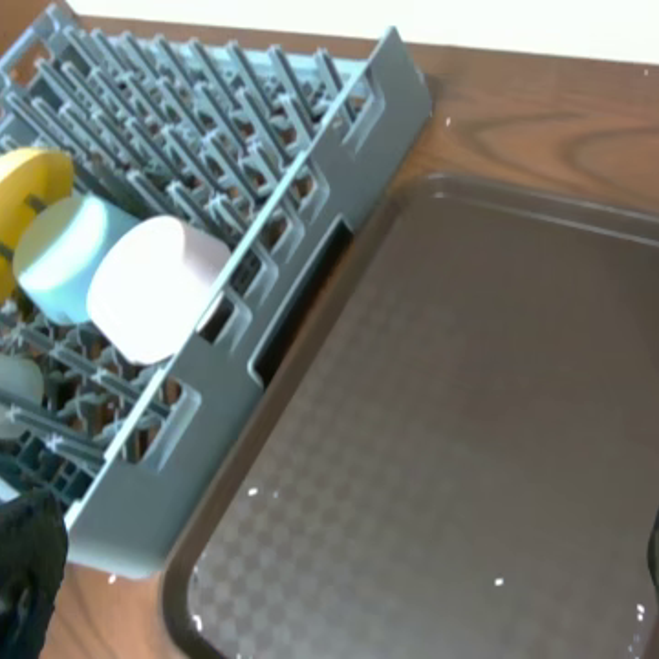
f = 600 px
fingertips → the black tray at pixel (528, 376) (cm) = 33.3
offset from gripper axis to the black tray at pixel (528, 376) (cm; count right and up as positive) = 11.9, -12.7
